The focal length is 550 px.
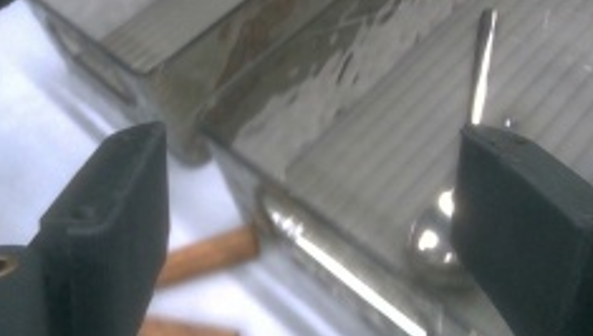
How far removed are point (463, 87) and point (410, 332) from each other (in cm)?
15.6

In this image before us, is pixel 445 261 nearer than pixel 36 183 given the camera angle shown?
Yes

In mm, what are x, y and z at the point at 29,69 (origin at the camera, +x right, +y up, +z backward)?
(-192, 70, -375)

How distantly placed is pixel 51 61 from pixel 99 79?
0.090 meters

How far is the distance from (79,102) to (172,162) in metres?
0.092

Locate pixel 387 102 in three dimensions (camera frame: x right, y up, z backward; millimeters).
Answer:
(50, 37, -308)

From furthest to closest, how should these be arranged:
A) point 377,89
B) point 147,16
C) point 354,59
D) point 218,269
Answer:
point 147,16 → point 377,89 → point 354,59 → point 218,269

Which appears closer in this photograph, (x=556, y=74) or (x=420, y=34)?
(x=556, y=74)

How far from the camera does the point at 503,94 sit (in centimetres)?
30.0

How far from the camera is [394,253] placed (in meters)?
0.256

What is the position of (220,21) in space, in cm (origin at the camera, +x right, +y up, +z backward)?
(-3.6, 7.0, -25.4)

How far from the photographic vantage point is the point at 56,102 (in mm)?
351

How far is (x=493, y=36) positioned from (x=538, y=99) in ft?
0.173

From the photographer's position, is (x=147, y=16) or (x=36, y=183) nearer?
(x=36, y=183)

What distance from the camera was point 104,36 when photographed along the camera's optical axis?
0.382m

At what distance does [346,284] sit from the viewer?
0.221m

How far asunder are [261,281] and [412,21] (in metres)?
0.169

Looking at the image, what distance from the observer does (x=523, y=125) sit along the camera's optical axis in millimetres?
286

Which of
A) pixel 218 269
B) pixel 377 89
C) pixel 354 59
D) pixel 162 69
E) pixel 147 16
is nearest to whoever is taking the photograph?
pixel 162 69

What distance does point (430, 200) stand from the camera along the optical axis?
0.884ft

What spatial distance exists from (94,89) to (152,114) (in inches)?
3.83

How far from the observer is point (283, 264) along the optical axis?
0.263m

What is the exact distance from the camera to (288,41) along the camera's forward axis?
23.9cm
